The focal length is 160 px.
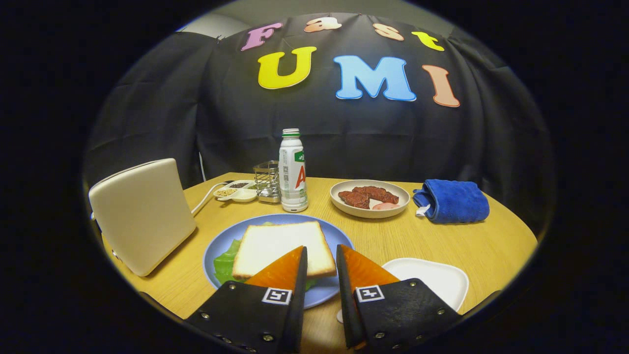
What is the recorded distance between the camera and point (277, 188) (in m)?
0.405

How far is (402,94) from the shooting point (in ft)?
1.751

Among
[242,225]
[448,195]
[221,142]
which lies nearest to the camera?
[242,225]

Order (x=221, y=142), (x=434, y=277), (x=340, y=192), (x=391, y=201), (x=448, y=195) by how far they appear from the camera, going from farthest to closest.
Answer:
(x=221, y=142), (x=340, y=192), (x=391, y=201), (x=448, y=195), (x=434, y=277)

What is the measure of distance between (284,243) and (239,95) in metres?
0.883

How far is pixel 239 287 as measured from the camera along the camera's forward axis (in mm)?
63

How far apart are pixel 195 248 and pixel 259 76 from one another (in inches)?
34.66

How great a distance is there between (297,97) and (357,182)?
50.7 cm

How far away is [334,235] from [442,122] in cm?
75.0

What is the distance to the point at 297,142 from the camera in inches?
12.81

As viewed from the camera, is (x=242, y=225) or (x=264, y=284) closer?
(x=264, y=284)

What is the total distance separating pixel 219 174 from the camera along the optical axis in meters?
0.853

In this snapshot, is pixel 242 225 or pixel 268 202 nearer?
pixel 242 225

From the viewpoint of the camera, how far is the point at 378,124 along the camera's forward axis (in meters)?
0.600

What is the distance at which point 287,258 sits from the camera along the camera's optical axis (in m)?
0.118

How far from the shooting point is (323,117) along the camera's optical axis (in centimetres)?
63.4

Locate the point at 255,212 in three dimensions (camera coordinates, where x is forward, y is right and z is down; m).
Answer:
(0.352, -0.151, 0.079)

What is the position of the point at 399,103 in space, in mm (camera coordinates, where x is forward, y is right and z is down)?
(550, 344, -392)

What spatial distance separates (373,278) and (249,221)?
237 millimetres

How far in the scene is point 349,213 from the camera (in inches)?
13.15

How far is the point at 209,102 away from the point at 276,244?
1.054 metres

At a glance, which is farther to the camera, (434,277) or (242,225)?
(242,225)

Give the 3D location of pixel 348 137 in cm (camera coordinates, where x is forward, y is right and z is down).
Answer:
(64.2, 12.1, -21.8)
